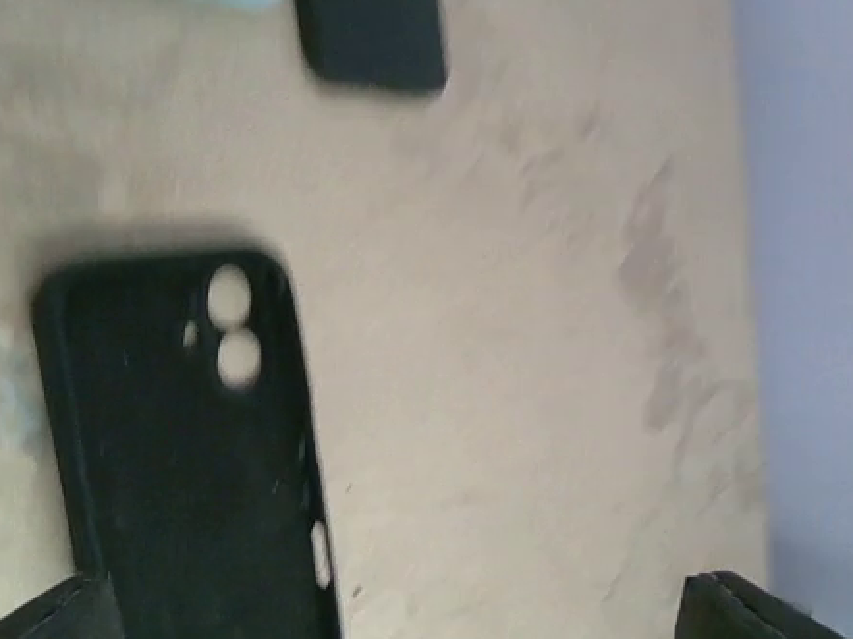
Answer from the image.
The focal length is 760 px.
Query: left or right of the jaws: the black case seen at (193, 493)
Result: left
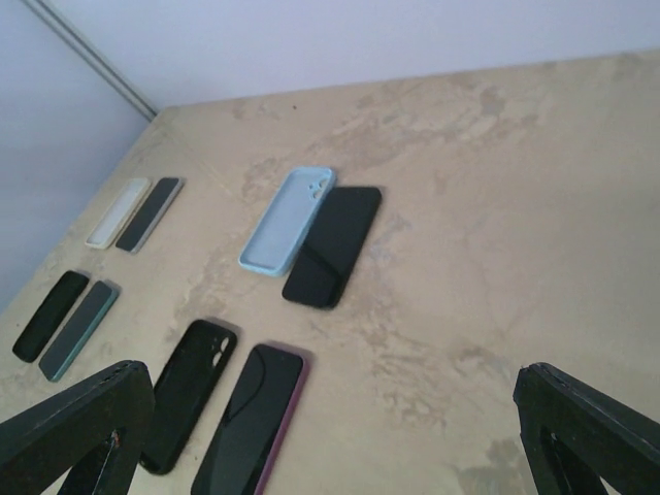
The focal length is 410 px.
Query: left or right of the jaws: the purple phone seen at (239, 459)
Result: left
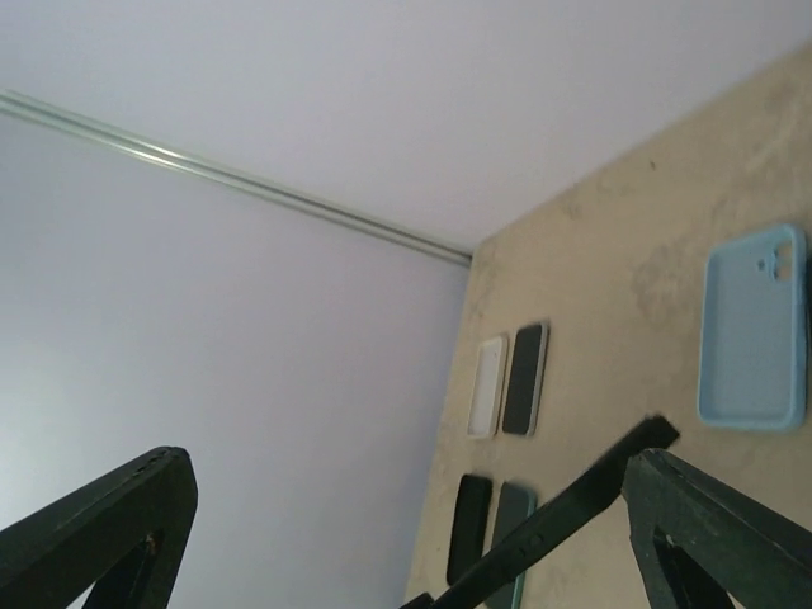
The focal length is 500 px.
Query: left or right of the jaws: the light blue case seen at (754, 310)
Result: right
